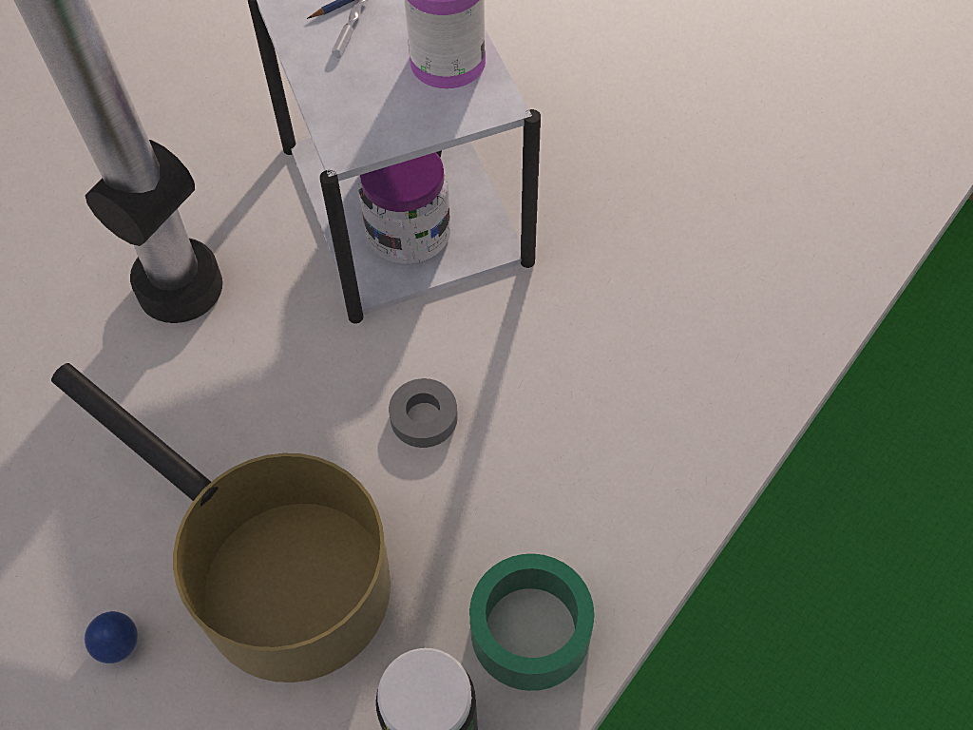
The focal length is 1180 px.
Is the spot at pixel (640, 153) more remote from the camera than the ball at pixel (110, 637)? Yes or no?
yes
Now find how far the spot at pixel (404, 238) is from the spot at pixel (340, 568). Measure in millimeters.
approximately 329 millimetres
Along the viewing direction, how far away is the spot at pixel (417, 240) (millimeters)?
approximately 1162 millimetres
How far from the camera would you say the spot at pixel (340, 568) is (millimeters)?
approximately 1038 millimetres
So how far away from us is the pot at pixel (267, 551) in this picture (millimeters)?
approximately 1047 millimetres
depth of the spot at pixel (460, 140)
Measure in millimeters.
approximately 1017 millimetres
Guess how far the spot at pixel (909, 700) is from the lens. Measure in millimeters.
approximately 1650 millimetres
